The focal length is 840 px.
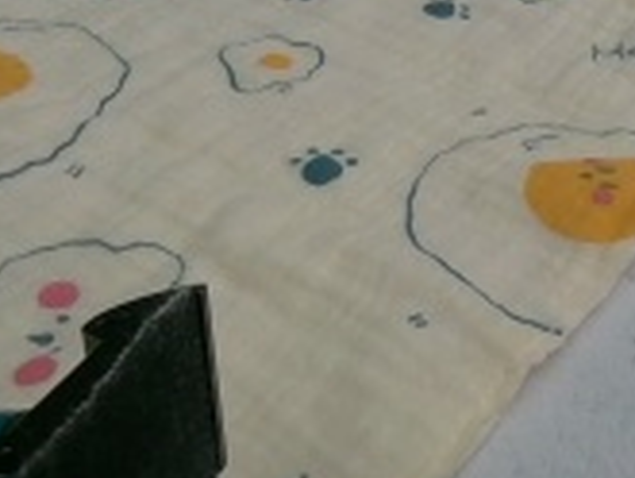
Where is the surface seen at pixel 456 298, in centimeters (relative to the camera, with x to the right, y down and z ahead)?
(3.0, 1.3, 17.8)

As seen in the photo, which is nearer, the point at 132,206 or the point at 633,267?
the point at 633,267

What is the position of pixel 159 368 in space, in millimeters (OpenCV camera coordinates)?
(-16, 14, 92)

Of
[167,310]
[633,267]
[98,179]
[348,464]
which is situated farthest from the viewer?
[98,179]

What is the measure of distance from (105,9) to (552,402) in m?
0.201

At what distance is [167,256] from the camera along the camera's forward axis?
0.201 meters

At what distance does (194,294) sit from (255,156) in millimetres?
122

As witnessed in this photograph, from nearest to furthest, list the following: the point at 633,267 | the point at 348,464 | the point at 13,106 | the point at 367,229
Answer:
the point at 348,464, the point at 633,267, the point at 367,229, the point at 13,106

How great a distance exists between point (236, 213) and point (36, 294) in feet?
0.155

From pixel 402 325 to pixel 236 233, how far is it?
0.050 metres

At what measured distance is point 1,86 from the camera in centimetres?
26.1

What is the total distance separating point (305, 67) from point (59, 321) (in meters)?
0.104

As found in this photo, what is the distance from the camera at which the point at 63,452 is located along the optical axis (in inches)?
2.87

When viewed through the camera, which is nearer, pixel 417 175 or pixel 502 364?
pixel 502 364

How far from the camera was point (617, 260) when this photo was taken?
18.0 centimetres

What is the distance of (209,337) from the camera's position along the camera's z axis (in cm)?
10.8

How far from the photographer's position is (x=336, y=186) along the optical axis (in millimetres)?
210

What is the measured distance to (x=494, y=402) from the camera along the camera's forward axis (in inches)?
6.22

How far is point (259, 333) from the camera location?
0.180 meters

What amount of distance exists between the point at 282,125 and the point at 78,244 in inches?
2.40

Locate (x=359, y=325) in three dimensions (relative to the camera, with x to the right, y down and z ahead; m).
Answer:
(0.009, 0.018, 0.177)

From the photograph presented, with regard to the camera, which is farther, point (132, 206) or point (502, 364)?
point (132, 206)

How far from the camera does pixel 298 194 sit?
0.690 feet
